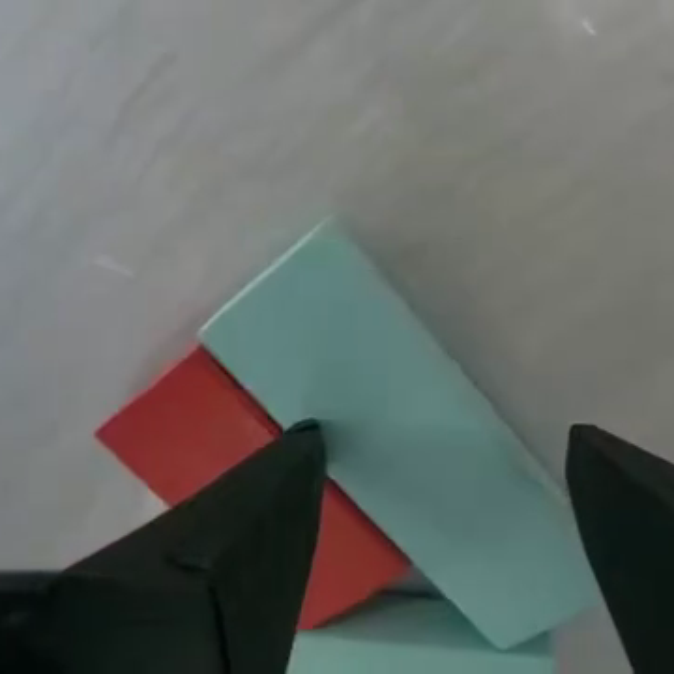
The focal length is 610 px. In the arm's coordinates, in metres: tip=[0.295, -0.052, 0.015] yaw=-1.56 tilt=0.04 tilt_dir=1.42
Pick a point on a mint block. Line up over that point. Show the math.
Mint block: at (407, 450)
Spot straight below the gripper: (449, 448)
Error right in the image ~ -0.007 m
Error up in the image ~ 0.000 m
Image right, in the arm's axes = (cos(yaw), sin(yaw)) = (cos(-1.56), sin(-1.56)) = (0.011, -1.000)
Image up, in the arm's axes = (-sin(yaw), cos(yaw)) = (1.000, 0.011)
Move = error right * image right + error up * image up = -0.007 * (0.011, -1.000) + 0.000 * (1.000, 0.011) = (0.000, 0.007) m
Target = tip + move = (0.295, -0.052) + (0.000, 0.007) = (0.295, -0.045) m
Length of the move = sqrt(0.000**2 + 0.007**2) = 0.007 m
Lined up before the move (within 0.02 m)? 0.007 < 0.02, so yes
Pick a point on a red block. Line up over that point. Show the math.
Red block: at (210, 450)
Spot straight below the gripper: (449, 448)
Error right in the image ~ -0.043 m
Error up in the image ~ -0.002 m
Image right, in the arm's axes = (cos(yaw), sin(yaw)) = (cos(-1.56), sin(-1.56)) = (0.011, -1.000)
Image up, in the arm's axes = (-sin(yaw), cos(yaw)) = (1.000, 0.011)
Move = error right * image right + error up * image up = -0.043 * (0.011, -1.000) + (-0.002) * (1.000, 0.011) = (-0.002, 0.043) m
Target = tip + move = (0.295, -0.052) + (-0.002, 0.043) = (0.293, -0.009) m
Length of the move = sqrt((-0.002)**2 + 0.043**2) = 0.043 m
Lined up before the move (within 0.02 m)? 0.043 >= 0.02, so no
